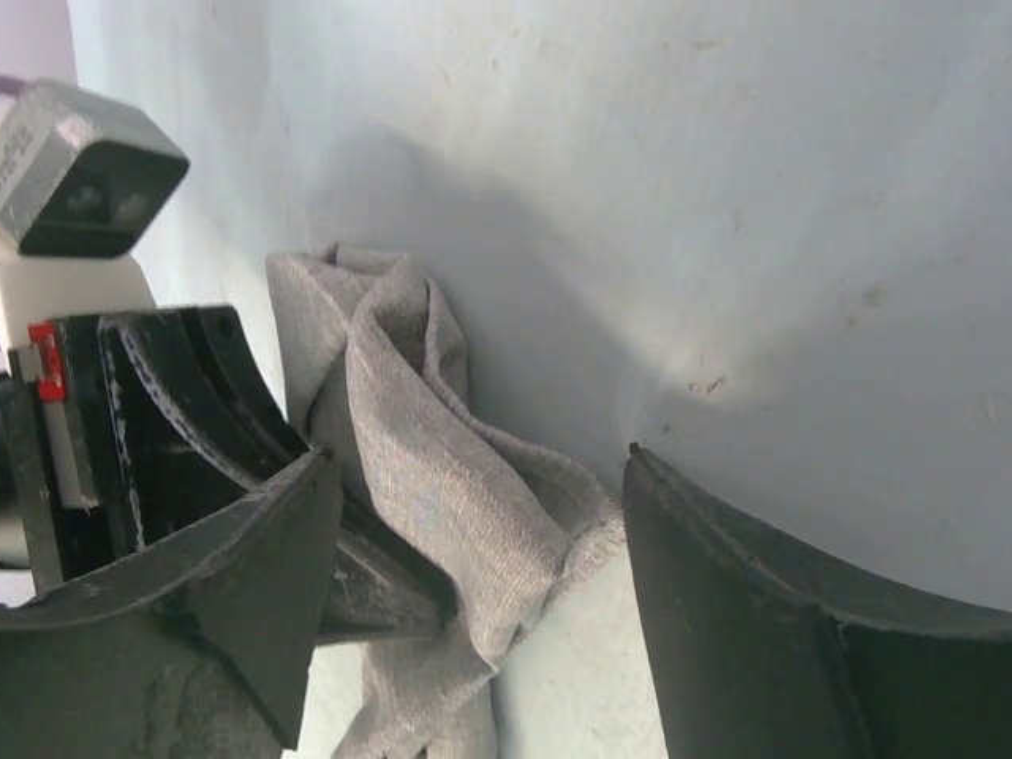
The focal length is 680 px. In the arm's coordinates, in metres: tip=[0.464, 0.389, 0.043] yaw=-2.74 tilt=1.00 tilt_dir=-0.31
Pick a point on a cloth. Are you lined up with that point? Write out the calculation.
Cloth: pixel (494, 505)
Spot straight below the gripper: (480, 457)
Offset right in the image ≈ 0.007 m
Offset up in the image ≈ -0.009 m
Image right, in the arm's axes = (cos(yaw), sin(yaw)) = (cos(-2.74), sin(-2.74)) = (-0.920, -0.391)
Image up, in the arm's axes = (-sin(yaw), cos(yaw)) = (0.391, -0.920)
Move = offset right × image right + offset up × image up = 0.007 × (-0.920, -0.391) + (-0.009) × (0.391, -0.920) = (-0.010, 0.006) m
Target = tip + move = (0.464, 0.389) + (-0.010, 0.006) = (0.454, 0.395) m
Distance to move = √((-0.010)² + 0.006²) = 0.012 m
Lined up (within 0.02 m)? 0.012 < 0.02, so yes
